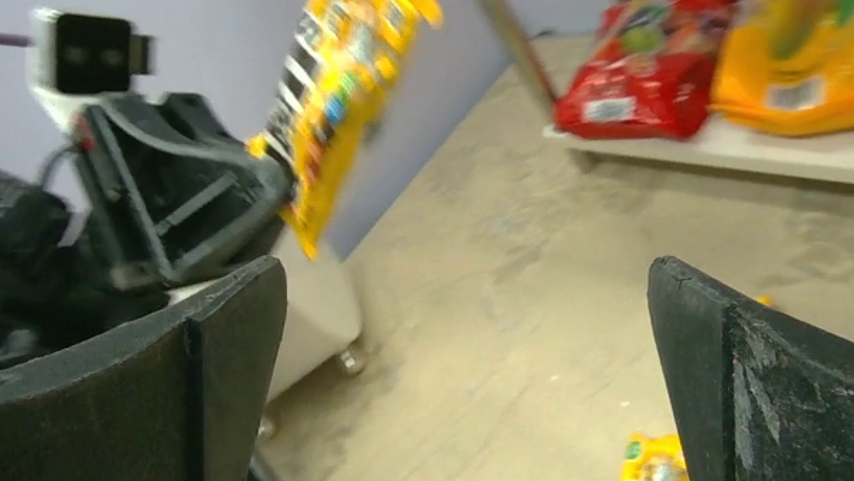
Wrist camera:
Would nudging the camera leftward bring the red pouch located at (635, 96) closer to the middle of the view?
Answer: no
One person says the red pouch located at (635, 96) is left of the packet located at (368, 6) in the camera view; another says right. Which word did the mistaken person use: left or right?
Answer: left
